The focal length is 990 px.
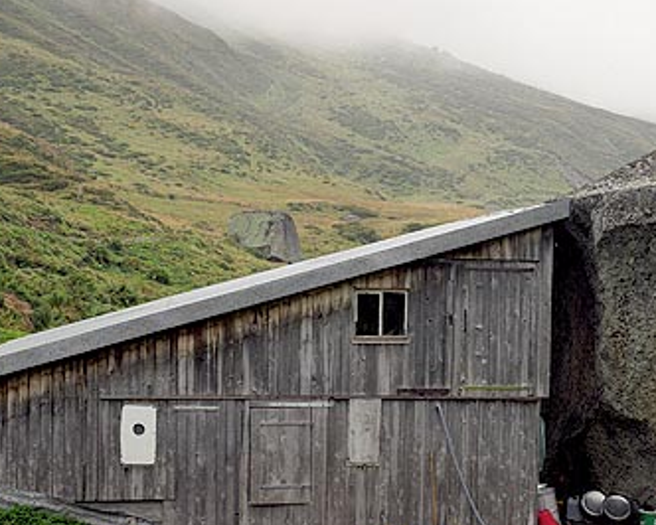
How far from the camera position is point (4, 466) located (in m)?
18.9

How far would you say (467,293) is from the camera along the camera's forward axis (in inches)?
821

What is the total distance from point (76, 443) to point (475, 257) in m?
8.70

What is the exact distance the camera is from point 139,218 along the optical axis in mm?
65535

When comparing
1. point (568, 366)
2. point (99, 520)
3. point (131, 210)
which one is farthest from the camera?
point (131, 210)

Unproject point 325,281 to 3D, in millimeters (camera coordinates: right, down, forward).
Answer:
(-32, 382, 19874)

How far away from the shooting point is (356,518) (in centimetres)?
2025

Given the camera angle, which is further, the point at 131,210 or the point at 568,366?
the point at 131,210

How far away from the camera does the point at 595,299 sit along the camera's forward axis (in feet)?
71.2

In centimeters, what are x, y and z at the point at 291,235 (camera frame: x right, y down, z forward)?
(-257, -192, 7545)

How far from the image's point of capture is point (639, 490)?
21.8m

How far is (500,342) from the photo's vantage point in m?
20.8

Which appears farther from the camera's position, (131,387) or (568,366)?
(568,366)

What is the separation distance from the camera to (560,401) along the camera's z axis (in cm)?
2328

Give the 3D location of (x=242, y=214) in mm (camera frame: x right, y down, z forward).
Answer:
(-6220, -3519, 76368)

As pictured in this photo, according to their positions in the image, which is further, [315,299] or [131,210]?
[131,210]

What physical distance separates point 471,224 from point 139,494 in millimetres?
8643

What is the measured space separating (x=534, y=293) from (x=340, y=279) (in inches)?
170

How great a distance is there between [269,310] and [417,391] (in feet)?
11.5

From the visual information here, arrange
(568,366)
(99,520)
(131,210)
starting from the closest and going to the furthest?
(99,520) < (568,366) < (131,210)

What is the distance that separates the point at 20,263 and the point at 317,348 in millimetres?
28421

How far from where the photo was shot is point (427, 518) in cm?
2048

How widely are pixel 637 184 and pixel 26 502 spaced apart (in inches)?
559
